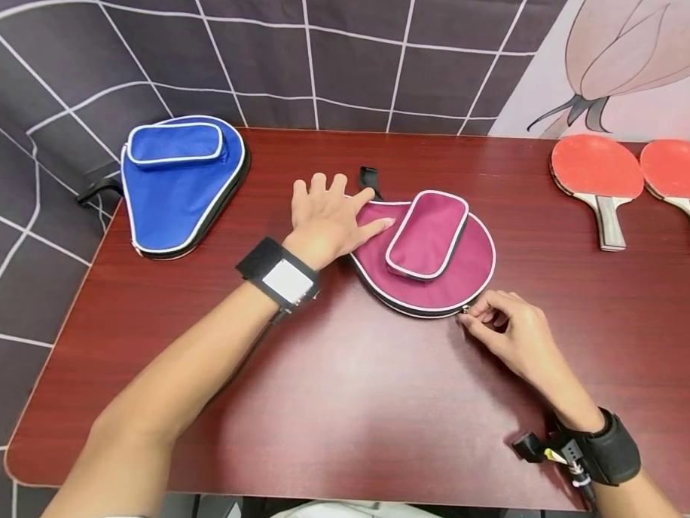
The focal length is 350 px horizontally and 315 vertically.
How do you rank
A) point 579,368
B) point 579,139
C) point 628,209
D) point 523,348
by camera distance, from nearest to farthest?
1. point 523,348
2. point 579,368
3. point 628,209
4. point 579,139

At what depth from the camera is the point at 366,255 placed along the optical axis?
1.540 feet

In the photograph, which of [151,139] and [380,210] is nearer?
[380,210]

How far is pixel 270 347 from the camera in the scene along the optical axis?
470 millimetres

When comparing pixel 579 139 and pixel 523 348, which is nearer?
pixel 523 348

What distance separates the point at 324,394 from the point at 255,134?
1.593 feet

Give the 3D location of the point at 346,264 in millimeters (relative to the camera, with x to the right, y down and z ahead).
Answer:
(3, 8, 479)

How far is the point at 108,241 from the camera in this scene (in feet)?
1.809

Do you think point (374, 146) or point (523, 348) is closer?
point (523, 348)

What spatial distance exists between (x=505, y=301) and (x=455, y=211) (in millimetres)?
144

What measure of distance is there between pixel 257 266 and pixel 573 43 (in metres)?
0.496

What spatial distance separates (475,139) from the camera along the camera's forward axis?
0.610m

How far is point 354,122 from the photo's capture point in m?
0.612

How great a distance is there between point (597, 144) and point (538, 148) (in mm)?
94

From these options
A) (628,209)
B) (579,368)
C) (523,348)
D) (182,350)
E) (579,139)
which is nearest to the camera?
(182,350)

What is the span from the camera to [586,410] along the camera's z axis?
327 mm

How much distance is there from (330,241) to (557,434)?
0.340 meters

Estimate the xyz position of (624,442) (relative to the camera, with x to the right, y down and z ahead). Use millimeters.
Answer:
(266, 194, 312)

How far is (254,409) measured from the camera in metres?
0.433

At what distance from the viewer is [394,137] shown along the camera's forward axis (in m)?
0.626

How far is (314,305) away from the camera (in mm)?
473

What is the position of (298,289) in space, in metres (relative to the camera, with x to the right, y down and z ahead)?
(-0.046, 0.034, 0.362)

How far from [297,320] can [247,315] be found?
137 millimetres
